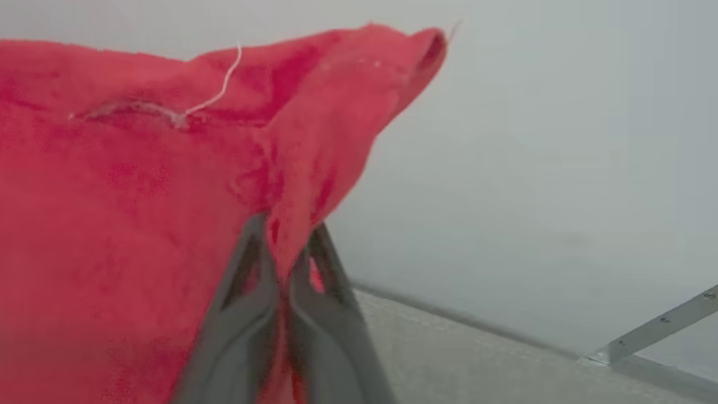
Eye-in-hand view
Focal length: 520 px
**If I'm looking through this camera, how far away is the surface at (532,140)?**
0.344 m

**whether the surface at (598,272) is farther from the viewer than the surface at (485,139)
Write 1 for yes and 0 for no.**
1

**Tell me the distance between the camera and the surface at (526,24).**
0.277 m

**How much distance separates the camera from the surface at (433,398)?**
0.255 m

